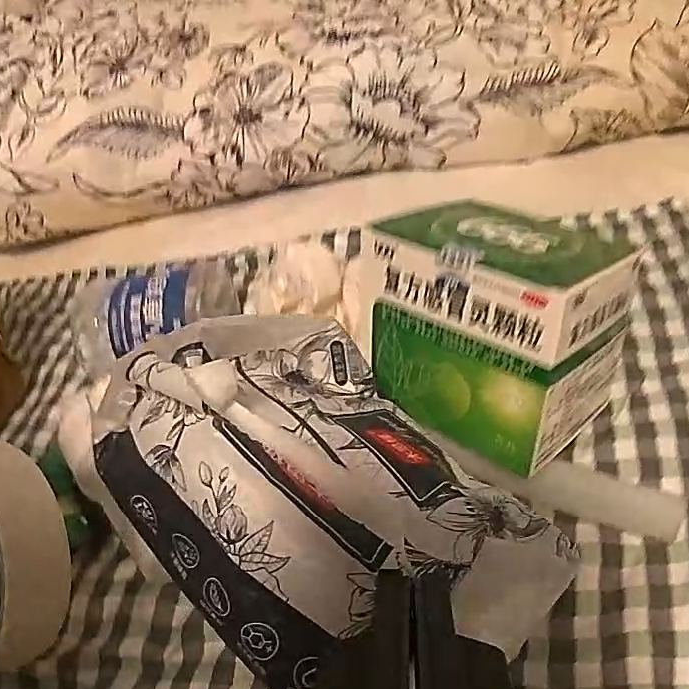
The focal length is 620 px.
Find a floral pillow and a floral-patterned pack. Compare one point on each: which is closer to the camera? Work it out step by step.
Floral pillow: pixel (422, 24), depth: about 42.9 cm
Floral-patterned pack: pixel (272, 492), depth: about 13.9 cm
Compare the depths: 13.9 < 42.9
Closer: floral-patterned pack
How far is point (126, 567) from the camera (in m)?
0.257
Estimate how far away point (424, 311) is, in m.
0.229
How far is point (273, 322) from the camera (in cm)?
16.9
